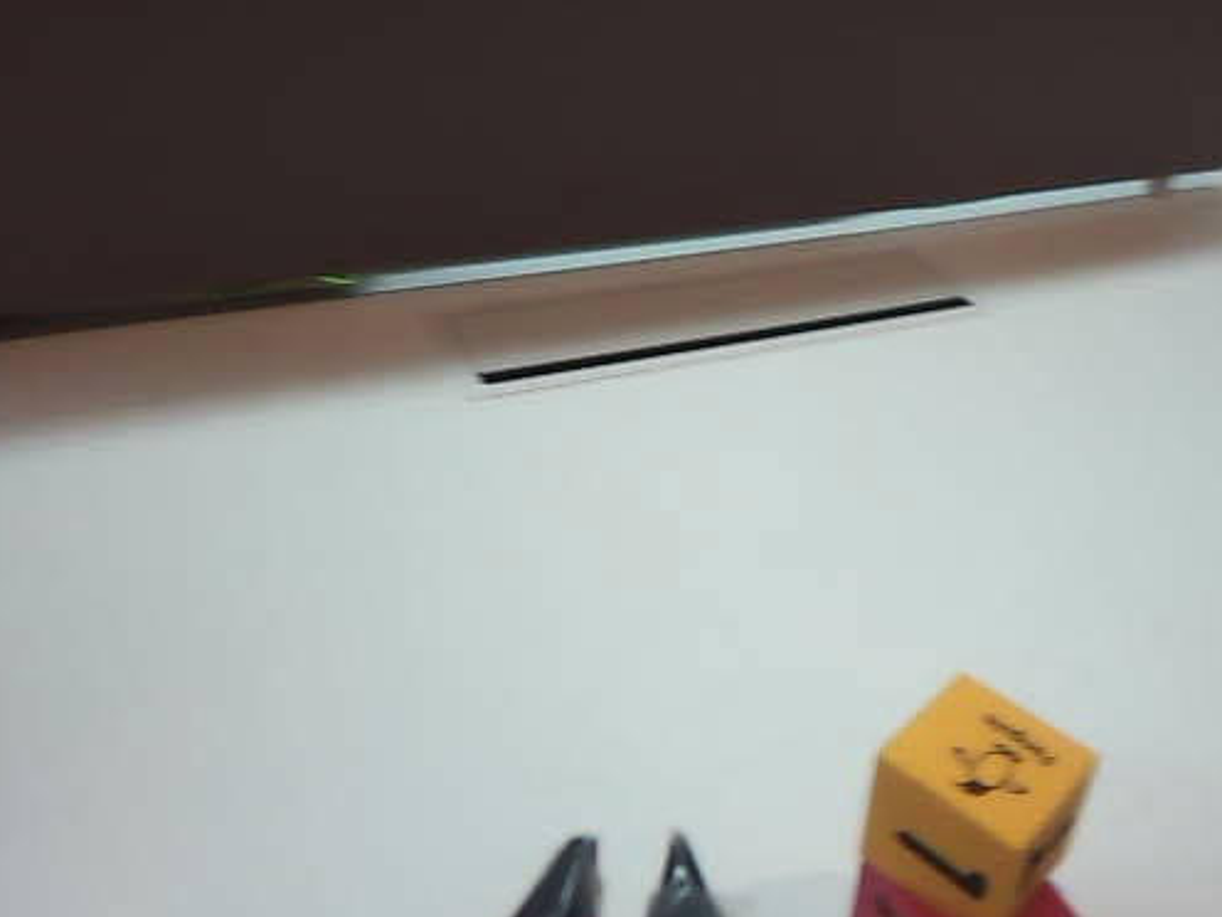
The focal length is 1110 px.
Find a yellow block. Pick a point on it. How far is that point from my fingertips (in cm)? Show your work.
Where the fingertips would meet: pixel (630, 882), depth ≈ 9.5 cm
Yellow block: pixel (979, 787), depth ≈ 33.3 cm
Forward = object depth − fingertip depth = 33.3 − 9.5 = 23.8 cm
Right of the fingertips ≈ 8.0 cm
Down from the fingertips ≈ 6.7 cm
Total distance = √(forward² + right² + down²) = √(23.8² + 8.0² + 6.7²) = 26.0 cm
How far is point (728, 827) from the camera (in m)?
0.43
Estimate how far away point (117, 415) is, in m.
0.62
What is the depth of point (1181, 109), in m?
0.97
